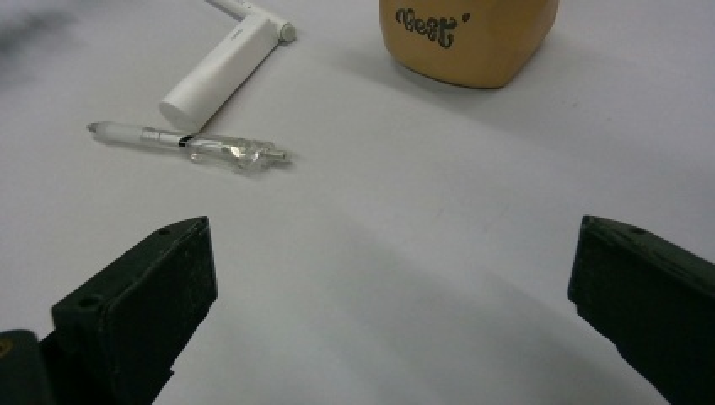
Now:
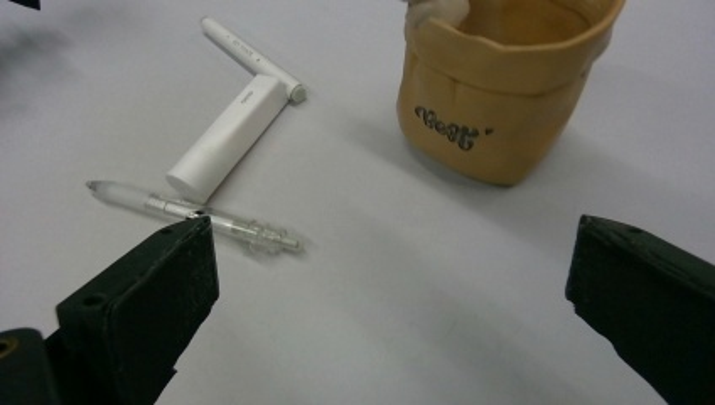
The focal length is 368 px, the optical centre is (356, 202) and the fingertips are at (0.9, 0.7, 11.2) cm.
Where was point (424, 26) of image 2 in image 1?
out of view
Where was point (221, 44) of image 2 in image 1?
[214, 0]
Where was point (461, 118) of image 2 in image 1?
[438, 9]
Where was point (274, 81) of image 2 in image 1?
[262, 19]
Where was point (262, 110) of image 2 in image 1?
[252, 45]
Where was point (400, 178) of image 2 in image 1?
[387, 93]
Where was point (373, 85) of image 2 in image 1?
[361, 19]
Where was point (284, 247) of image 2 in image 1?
[272, 160]
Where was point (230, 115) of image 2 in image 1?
[221, 51]
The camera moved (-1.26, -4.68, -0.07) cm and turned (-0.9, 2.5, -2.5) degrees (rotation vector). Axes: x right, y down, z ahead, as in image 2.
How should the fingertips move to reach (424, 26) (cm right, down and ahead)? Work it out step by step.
Match in image 1: out of view, so can't triangulate
Estimated depth ~ 13.9 cm
Right of the camera = (x - centre x) * depth / focal length = (424 - 356) * 13.9 / 368 = 2.6 cm
Down from the camera = (y - centre y) * depth / focal length = (26 - 202) * 13.9 / 368 = -6.6 cm
Offset = (right, down, depth) - fingertips = (2.6, -6.6, 13.9) - (0.9, 0.7, 11.2) = (1.7, -7.3, 2.7) cm
Is that point where the fingertips would close? no
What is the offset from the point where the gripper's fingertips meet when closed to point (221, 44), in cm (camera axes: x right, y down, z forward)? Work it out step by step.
Match in image 1: (214, 0)
Lens distortion: small
Corrected for the turn = (214, 0) rotated by (0.9, -2.5, 2.5) degrees = (203, -18)
Disparity in y = -18 - 44 = -62 px
Pixels from centre = -18 - 202 = -220 px
Depth = (focal length * move down - pixels from centre * move ahead) / disparity = (368 * (-4.68) - (-220) * (-0.07)) / (-62) = (-1722.24 - 15.4) / (-62) = -1737.64 / (-62) = 28.0 cm
Right of the camera = (x - centre x) * depth / focal length = (221 - 356) * 28.0 / 368 = -10.3 cm
Down from the camera = (y - centre y) * depth / focal length = (44 - 202) * 28.0 / 368 = -12.0 cm
Offset = (right, down, depth) - fingertips = (-10.3, -12.0, 28.0) - (0.9, 0.7, 11.2) = (-11.2, -12.7, 16.8) cm
Is that point where the fingertips would close? no
